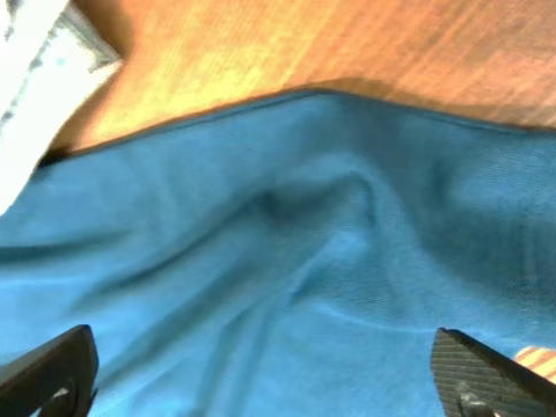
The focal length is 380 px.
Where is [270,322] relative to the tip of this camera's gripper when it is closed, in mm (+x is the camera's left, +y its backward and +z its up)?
(3, -121, -31)

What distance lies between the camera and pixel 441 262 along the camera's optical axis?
0.568 ft

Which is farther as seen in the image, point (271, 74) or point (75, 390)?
point (271, 74)

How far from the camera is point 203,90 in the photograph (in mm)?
185

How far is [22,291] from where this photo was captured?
0.925 ft

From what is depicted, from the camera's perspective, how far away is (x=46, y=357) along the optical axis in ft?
0.238

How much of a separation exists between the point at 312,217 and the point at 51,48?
0.484ft

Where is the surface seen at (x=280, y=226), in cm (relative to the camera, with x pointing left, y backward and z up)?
(-0.1, -19.4, -0.9)

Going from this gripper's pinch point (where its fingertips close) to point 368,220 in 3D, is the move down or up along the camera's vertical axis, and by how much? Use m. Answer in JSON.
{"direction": "up", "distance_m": 0.029}

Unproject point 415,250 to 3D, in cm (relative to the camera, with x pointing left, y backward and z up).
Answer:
(-6.4, -17.6, -2.0)

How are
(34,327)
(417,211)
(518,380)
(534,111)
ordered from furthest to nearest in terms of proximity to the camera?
1. (34,327)
2. (417,211)
3. (534,111)
4. (518,380)

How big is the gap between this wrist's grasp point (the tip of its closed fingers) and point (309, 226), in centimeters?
9.9

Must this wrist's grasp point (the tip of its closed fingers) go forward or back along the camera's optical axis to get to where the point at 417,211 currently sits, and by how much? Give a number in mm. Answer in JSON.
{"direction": "forward", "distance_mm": 75}

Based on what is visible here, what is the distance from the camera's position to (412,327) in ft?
0.617

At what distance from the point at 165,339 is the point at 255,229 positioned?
0.359 ft

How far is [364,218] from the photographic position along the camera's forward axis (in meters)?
0.179

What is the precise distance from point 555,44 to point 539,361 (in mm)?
137

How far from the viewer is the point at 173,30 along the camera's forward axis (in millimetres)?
179

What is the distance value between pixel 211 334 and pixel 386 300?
11.0 cm

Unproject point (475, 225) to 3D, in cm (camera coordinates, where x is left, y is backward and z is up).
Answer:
(-8.5, -16.3, -0.7)

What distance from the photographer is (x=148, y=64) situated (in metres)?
0.189

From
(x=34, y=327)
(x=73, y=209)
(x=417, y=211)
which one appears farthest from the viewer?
(x=34, y=327)

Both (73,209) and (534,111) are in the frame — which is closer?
(534,111)

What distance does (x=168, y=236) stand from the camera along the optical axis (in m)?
0.220

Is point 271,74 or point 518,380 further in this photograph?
point 271,74

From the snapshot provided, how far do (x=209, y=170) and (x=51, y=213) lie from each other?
0.126 meters
